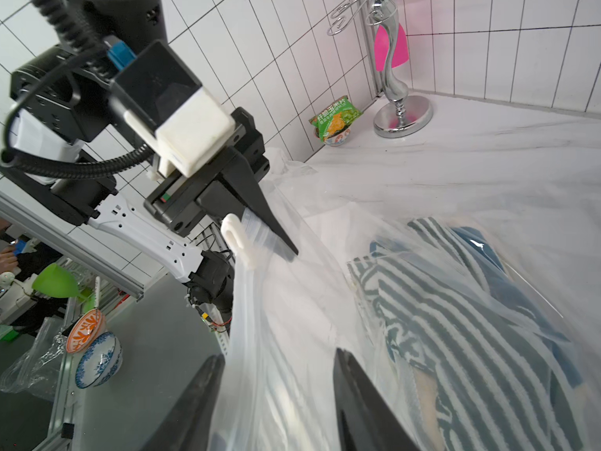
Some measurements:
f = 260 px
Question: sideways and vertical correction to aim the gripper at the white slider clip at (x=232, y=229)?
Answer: Left 30 mm and up 9 mm

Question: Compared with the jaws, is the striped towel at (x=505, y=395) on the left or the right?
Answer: Right

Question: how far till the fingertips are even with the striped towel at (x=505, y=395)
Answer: Roughly 99 mm

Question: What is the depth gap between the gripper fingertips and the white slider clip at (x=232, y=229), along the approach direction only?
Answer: Roughly 81 mm

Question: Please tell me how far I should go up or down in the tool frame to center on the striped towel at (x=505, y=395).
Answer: Down 174 mm

